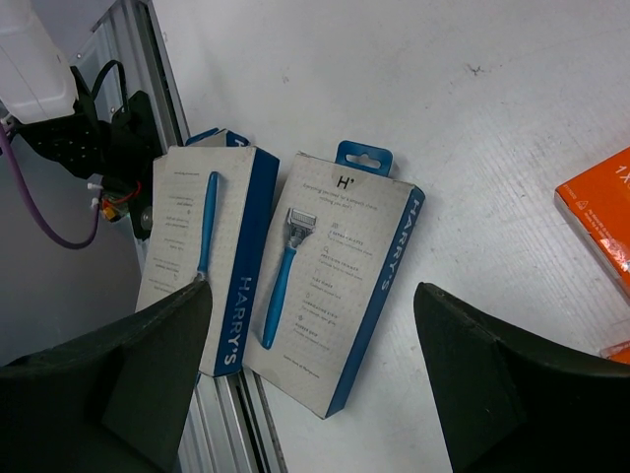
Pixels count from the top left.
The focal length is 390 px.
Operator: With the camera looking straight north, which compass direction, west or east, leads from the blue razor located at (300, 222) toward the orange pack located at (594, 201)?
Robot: east
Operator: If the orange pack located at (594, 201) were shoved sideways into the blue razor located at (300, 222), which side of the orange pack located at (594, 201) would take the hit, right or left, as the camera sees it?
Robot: left
